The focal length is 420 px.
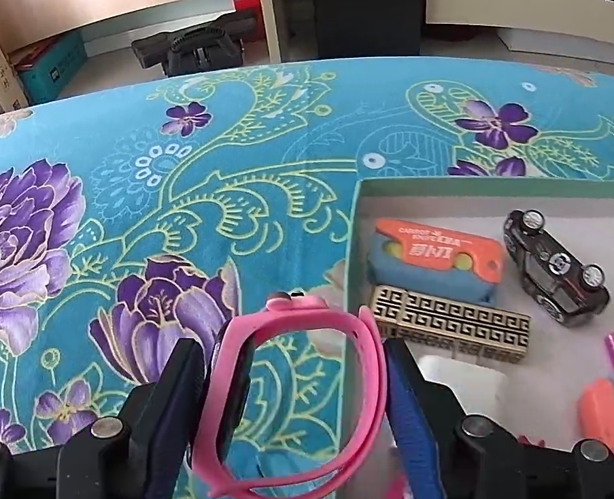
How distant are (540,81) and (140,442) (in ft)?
1.28

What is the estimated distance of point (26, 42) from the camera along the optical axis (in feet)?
3.97

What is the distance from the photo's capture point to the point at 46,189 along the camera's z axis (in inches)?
11.61

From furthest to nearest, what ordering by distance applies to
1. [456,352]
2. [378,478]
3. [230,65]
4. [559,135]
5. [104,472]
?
[230,65], [559,135], [456,352], [378,478], [104,472]

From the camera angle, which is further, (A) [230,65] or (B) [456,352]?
(A) [230,65]

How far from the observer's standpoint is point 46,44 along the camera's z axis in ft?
4.04

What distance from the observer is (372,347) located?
114 mm

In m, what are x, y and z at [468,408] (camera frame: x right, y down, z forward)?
(0.063, 0.062, 0.146)

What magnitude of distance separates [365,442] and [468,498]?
44 millimetres

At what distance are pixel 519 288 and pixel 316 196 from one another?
0.13 meters

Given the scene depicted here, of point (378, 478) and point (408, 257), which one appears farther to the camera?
point (408, 257)

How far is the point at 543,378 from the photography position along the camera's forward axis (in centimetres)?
17.2

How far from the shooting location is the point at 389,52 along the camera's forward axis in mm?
1153

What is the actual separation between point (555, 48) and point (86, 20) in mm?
1674

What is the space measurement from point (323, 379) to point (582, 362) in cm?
13.3

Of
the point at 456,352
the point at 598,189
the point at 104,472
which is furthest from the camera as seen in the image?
the point at 598,189

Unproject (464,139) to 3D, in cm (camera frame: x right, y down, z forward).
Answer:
(11.4, -7.8, 27.7)

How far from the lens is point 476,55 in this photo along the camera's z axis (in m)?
1.19

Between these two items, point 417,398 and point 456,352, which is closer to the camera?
point 417,398

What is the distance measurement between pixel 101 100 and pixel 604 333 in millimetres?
459

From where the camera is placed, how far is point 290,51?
1.24m

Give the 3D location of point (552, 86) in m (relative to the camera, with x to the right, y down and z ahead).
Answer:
(0.222, -0.143, 0.306)

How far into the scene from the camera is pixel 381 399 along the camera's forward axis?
10.7 centimetres
